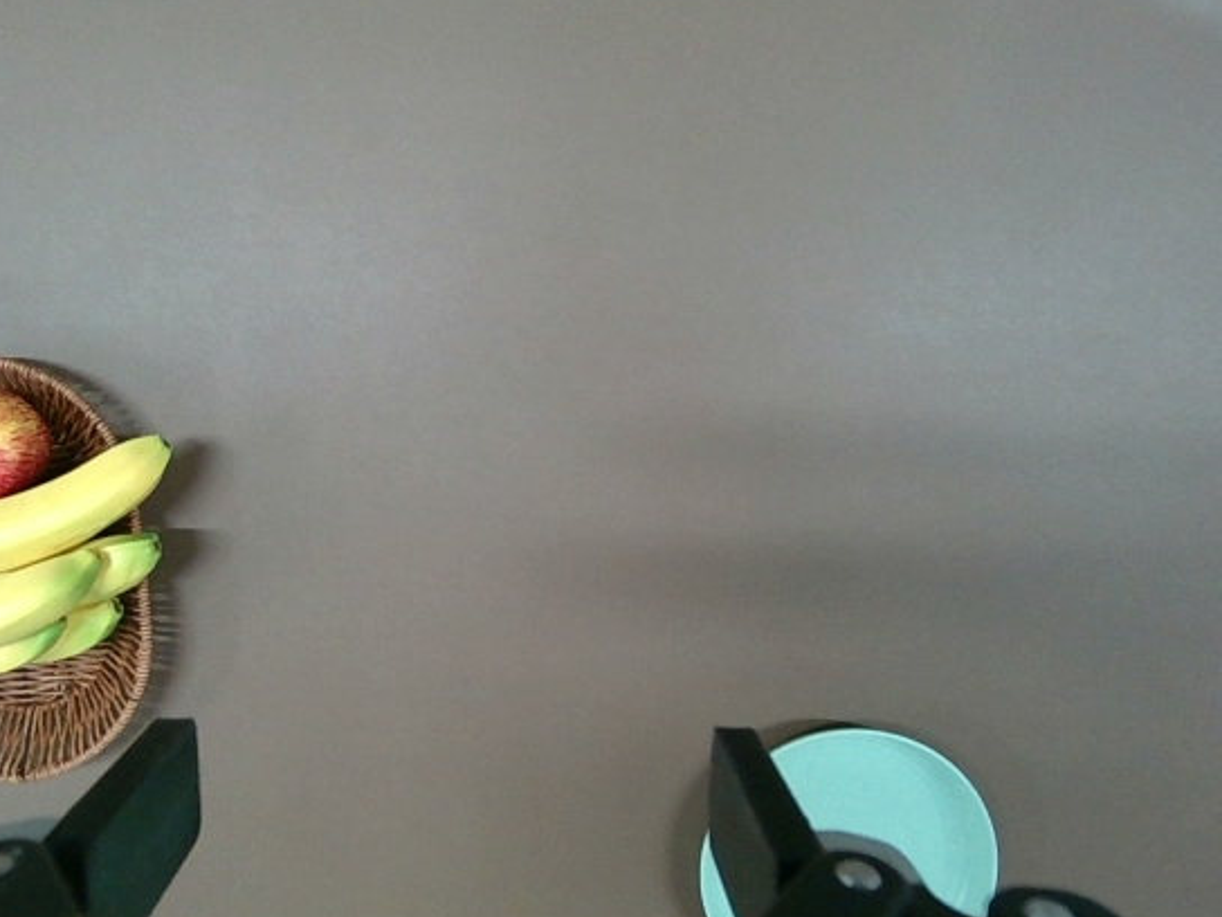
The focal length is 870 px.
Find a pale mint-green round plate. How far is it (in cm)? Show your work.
Location: (865, 785)
Opposite edges: (777, 748), (996, 854)
Size in the image = sqrt((996 - 777)**2 + (854 - 748)**2) = 243 px
Actual size ~ 16.1 cm
Depth = focal length * actual size / size in the image = 870 * 16.1 / 243 = 57.6 cm
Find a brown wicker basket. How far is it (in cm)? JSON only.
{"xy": [25, 724], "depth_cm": 58.6}
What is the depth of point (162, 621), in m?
0.589
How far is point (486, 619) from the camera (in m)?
0.586
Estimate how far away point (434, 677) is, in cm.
59.1
